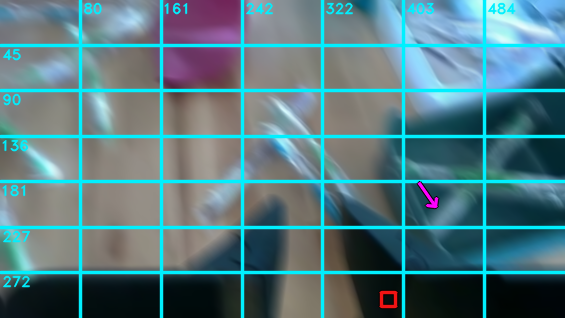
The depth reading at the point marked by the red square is 6.5 cm.
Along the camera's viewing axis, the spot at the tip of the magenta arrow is 28.7 cm out.
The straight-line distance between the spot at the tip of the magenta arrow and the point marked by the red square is 25.6 cm.
